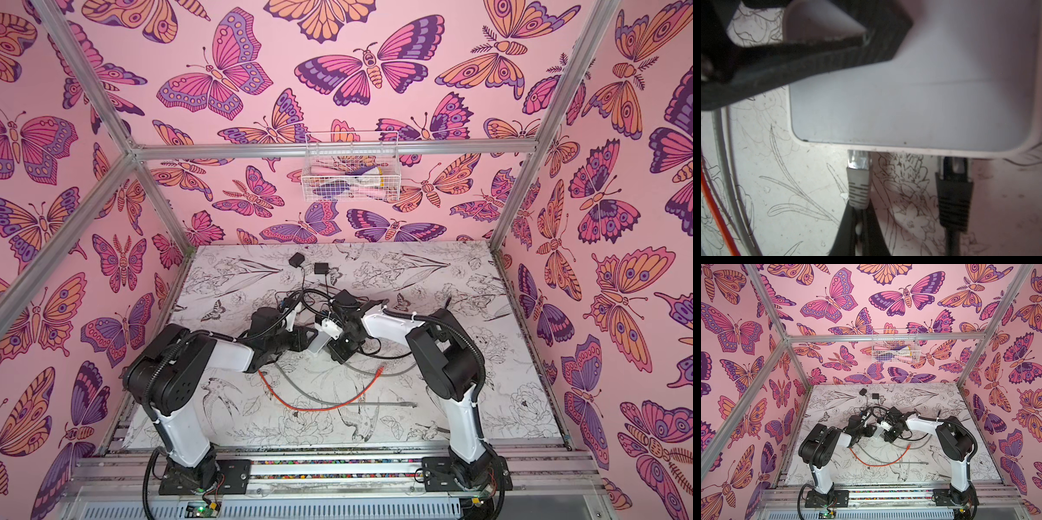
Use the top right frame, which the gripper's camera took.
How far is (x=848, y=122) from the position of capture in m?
0.065

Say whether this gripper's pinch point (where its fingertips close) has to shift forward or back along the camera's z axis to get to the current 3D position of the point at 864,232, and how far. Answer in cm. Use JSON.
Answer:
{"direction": "back", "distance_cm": 2.6}

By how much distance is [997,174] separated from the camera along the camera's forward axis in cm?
7.9

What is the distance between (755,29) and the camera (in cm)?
9.8

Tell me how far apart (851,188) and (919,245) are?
0.057 meters

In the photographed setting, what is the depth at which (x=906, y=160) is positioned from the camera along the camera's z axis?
0.289 feet

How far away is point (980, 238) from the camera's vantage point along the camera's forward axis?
8.5 centimetres

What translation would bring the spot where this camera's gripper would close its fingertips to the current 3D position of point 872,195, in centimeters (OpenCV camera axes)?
(1.1, -0.7, 0.2)

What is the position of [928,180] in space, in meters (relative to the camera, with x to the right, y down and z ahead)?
(0.032, 0.028, 0.087)

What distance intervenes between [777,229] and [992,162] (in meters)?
0.166

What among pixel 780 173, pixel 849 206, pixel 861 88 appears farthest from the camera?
pixel 780 173

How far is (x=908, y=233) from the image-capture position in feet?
0.311

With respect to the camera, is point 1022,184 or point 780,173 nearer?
point 1022,184

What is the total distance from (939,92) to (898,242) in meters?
0.092

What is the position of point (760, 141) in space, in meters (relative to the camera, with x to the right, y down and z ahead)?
(-0.094, 0.011, 0.113)

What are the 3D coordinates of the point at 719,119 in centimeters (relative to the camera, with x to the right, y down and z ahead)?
(-13.6, -0.7, 11.6)

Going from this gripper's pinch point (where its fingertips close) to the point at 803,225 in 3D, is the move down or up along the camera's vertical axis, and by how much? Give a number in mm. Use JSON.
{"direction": "down", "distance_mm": 27}

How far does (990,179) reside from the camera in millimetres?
80

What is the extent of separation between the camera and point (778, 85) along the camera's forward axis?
0.051 meters

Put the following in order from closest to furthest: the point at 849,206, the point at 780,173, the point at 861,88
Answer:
the point at 861,88, the point at 849,206, the point at 780,173

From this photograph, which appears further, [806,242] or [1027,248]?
[806,242]

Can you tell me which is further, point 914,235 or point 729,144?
point 729,144

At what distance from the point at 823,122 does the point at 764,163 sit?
0.295ft

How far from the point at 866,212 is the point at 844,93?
0.060m

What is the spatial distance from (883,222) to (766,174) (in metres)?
0.102

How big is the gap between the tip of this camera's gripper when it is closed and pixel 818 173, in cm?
3.5

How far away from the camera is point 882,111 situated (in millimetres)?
62
